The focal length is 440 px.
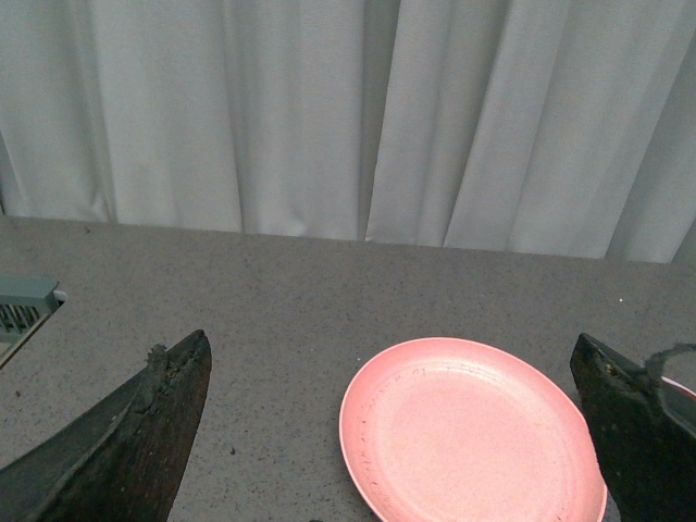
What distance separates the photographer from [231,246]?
660 millimetres

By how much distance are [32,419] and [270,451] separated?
222 mm

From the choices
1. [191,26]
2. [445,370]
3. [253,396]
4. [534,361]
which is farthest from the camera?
[191,26]

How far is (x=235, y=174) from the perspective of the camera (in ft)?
2.126

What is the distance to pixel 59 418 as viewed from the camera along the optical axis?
1.293 feet

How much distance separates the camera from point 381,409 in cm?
41.8

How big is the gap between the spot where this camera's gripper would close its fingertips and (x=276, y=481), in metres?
0.308

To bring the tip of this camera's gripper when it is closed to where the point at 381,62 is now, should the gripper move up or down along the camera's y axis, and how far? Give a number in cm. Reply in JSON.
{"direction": "up", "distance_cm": 28.7}

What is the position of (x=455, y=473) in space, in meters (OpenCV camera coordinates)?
(0.092, 0.176, 0.368)

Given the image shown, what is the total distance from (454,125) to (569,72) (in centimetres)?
15.7

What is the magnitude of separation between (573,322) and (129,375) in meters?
0.535

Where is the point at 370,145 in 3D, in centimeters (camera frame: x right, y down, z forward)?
(3.3, -17.7, 62.6)

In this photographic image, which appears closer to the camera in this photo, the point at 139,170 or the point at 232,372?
the point at 232,372

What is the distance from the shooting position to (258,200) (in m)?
0.676

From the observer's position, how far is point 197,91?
0.578 meters

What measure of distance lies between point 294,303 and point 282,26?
34.6 cm

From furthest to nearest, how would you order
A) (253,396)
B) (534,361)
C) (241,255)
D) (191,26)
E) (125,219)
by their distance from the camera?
1. (125,219)
2. (241,255)
3. (191,26)
4. (534,361)
5. (253,396)

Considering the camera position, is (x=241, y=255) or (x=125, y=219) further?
(x=125, y=219)

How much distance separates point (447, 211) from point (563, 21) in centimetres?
28.1

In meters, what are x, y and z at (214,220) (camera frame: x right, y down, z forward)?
(-0.211, -0.075, 0.690)

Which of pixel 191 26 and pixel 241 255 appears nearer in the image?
pixel 191 26

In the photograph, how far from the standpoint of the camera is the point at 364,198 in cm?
67.1

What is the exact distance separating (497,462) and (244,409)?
23.6cm

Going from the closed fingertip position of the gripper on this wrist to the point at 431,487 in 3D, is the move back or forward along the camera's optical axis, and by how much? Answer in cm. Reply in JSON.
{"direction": "forward", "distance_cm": 25.5}

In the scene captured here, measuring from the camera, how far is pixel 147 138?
0.619 meters

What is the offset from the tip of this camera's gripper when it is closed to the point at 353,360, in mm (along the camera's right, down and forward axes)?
(-3, 84, 380)

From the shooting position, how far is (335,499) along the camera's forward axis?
0.348 meters
